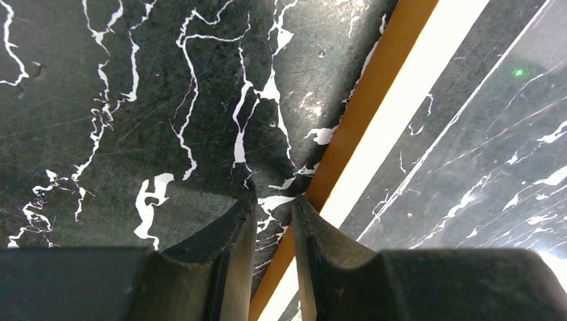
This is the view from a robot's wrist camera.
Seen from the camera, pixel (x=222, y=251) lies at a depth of 74 millimeters.
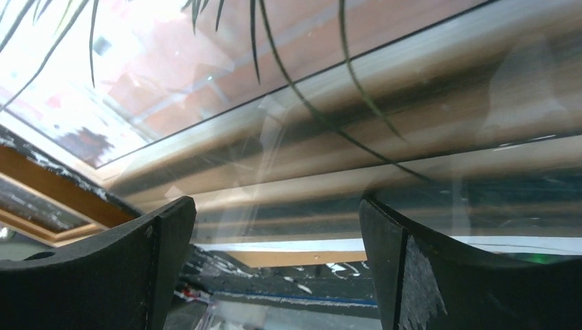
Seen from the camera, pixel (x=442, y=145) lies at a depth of 106 millimeters.
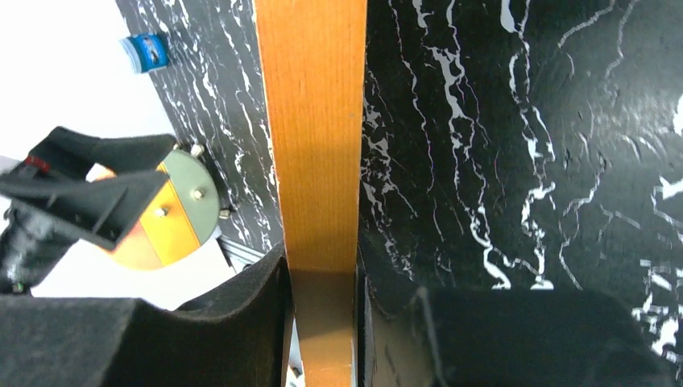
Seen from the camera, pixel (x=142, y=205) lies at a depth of 320 millimeters.
